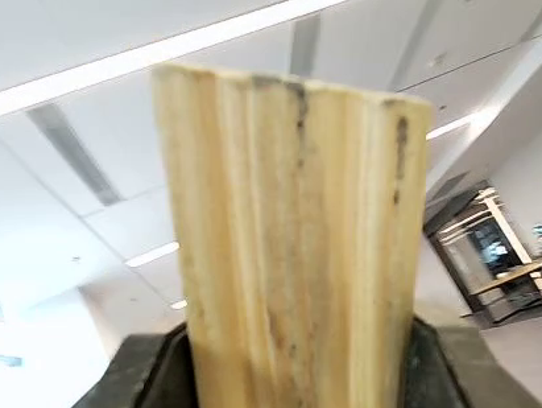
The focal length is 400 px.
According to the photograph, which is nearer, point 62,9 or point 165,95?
point 165,95

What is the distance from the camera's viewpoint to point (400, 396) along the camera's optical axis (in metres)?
0.075

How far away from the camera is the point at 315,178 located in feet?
0.227

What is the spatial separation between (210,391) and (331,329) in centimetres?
2.7

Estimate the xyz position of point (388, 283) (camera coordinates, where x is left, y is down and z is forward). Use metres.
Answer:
(-0.022, 0.014, 0.071)

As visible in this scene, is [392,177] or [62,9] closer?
[392,177]

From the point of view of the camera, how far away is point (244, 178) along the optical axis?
7.1 cm

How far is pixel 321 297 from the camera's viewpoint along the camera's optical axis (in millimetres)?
71

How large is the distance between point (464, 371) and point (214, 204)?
0.168ft

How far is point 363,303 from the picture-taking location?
0.071 m

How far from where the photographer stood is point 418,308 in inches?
3.10

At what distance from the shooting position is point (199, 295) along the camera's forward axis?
0.074m

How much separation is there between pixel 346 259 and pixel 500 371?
0.032m

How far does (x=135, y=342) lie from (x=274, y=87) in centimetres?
5.3

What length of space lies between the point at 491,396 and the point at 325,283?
3.3 centimetres

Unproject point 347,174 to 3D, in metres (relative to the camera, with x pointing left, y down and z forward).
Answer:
(-0.013, -0.005, 0.068)

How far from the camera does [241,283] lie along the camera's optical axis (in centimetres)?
7.3

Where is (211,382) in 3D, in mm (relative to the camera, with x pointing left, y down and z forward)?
(12, 35, 76)

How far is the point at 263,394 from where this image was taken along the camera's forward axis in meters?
0.074

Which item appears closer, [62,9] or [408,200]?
[408,200]
